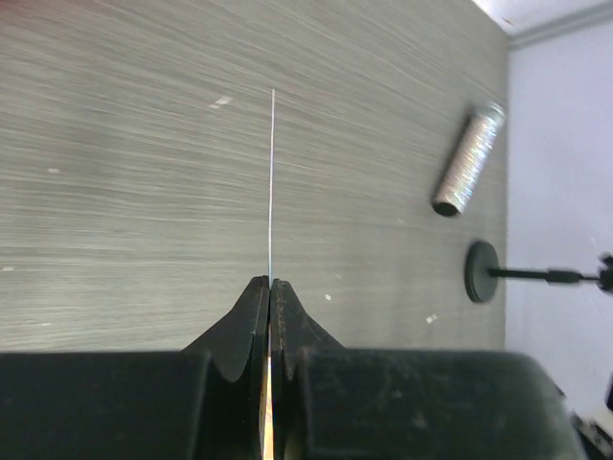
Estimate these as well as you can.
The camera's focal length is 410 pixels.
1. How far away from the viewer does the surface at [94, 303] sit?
Approximately 297 mm.
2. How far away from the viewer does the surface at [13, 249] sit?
Approximately 261 mm.
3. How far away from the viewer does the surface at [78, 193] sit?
Approximately 289 mm.
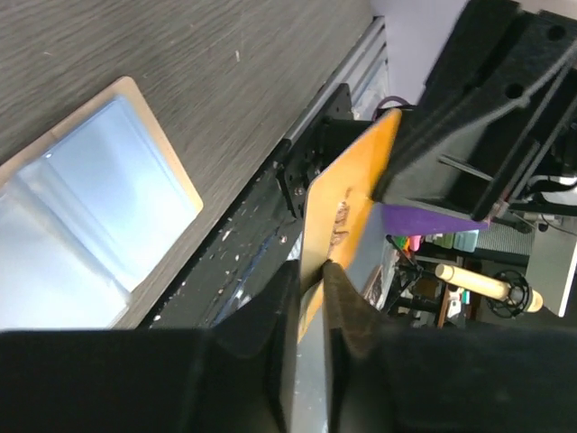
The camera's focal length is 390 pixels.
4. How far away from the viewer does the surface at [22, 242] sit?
Approximately 189 mm.
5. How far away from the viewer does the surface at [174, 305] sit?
Approximately 291 mm.
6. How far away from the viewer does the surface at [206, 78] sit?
Approximately 289 mm.
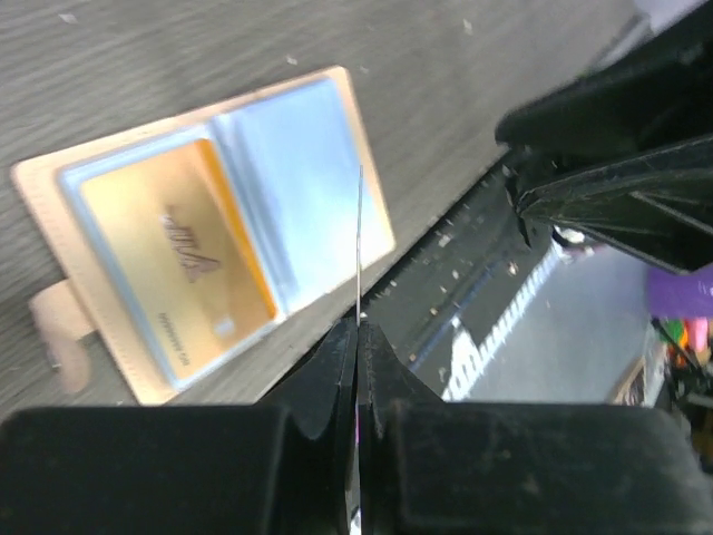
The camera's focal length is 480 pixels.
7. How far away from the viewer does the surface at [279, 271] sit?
Approximately 227 mm.
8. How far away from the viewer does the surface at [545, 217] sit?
Approximately 171 mm.
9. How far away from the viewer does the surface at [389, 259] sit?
Approximately 292 mm.
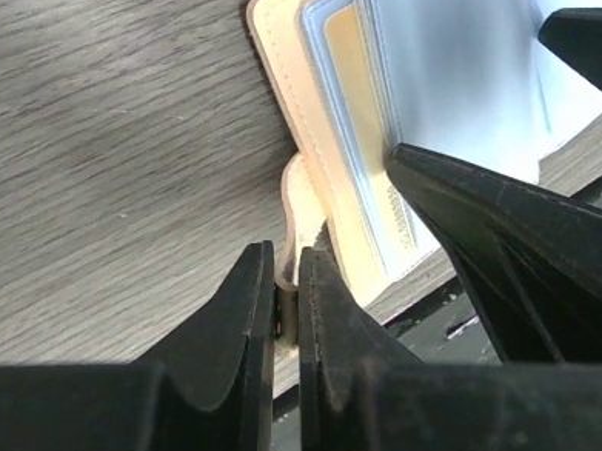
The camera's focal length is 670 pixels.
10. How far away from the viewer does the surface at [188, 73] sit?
Approximately 150 mm.
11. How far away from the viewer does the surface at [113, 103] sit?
Approximately 143 mm.
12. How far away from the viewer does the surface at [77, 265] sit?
Approximately 153 mm.
